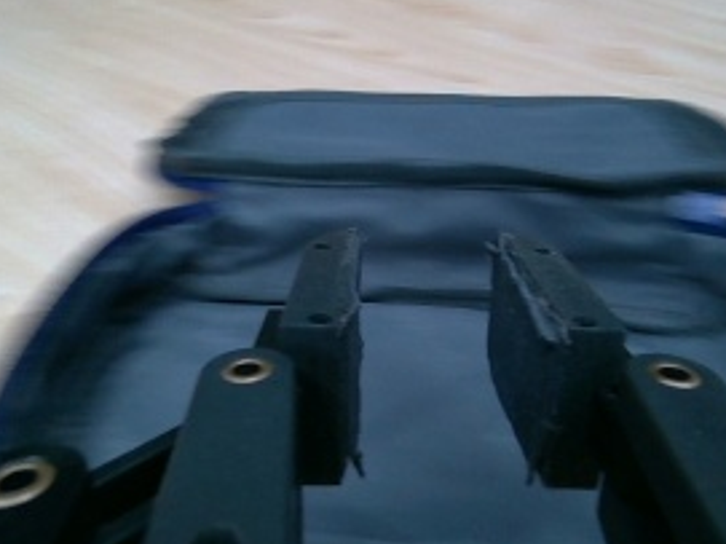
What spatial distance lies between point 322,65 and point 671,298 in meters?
0.205

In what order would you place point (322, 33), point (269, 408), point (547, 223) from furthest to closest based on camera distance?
point (322, 33)
point (547, 223)
point (269, 408)

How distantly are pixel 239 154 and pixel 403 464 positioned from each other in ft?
0.450

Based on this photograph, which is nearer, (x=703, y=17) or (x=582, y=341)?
(x=582, y=341)

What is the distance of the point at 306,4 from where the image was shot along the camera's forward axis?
13.86 inches

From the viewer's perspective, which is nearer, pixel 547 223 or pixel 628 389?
pixel 628 389

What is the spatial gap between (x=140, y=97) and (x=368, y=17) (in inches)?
5.50

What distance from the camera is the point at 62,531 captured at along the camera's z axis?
0.179 ft

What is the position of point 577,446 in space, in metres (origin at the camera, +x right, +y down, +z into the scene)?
(0.029, 0.023, 0.077)

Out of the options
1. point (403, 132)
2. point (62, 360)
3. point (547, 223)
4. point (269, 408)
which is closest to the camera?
point (269, 408)

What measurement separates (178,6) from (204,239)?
20.6cm

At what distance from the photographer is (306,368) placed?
7.8 centimetres

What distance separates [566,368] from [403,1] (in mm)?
332

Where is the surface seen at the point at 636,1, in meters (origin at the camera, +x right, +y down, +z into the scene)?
(0.168, -0.167, 0.349)

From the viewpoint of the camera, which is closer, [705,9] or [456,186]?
[456,186]

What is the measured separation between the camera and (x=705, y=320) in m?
0.199

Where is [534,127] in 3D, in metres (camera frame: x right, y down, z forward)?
(0.073, -0.062, 0.246)

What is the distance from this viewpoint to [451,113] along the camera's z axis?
0.252m

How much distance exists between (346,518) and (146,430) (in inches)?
2.63

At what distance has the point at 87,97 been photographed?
292 mm

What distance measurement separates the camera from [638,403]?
66 millimetres

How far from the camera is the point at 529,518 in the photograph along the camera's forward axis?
0.510ft

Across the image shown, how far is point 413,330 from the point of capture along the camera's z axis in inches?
7.82
